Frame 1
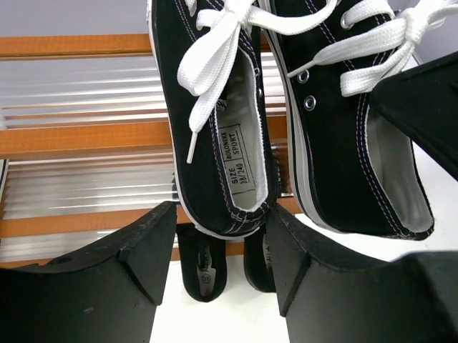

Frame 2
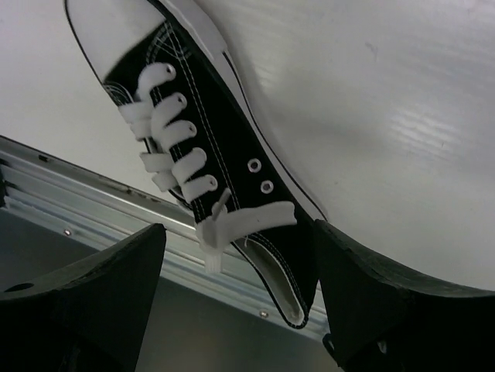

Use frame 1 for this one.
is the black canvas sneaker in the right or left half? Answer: Right.
